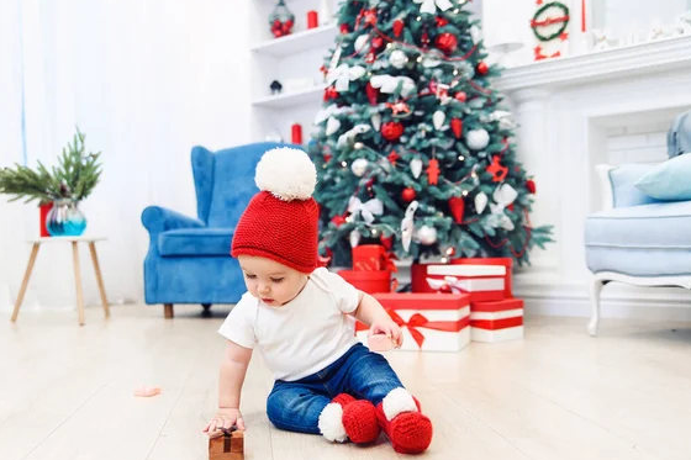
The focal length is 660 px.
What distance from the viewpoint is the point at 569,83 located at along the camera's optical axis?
3.28m

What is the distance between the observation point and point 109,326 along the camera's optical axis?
3.11 meters

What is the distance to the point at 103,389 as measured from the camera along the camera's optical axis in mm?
1700

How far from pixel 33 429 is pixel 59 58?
128 inches

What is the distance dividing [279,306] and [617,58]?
8.00 feet

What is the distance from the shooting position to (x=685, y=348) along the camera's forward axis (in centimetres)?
218

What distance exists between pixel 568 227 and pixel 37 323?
271 centimetres

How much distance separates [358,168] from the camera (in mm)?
2884

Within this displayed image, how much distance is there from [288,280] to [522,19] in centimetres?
271

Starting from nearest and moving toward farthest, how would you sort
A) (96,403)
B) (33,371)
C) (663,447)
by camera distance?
(663,447) → (96,403) → (33,371)

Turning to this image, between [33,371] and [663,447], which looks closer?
[663,447]

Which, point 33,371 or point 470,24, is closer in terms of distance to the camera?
point 33,371

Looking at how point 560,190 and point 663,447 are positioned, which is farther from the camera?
point 560,190

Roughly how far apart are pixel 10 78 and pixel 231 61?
4.66 ft

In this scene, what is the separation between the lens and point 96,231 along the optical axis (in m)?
4.13

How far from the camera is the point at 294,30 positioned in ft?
15.2

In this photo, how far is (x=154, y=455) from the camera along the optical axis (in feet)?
3.73

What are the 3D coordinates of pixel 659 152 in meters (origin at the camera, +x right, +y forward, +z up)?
(1.52, 3.24, 0.38)

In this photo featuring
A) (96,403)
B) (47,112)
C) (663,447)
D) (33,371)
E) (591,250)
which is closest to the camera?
(663,447)

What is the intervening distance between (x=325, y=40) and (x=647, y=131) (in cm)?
211

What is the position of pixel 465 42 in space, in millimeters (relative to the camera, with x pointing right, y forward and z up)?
(565, 3127, 882)

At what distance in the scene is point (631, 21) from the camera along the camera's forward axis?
3.14m

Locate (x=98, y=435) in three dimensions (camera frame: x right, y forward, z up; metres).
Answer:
(-0.47, 1.27, -0.40)
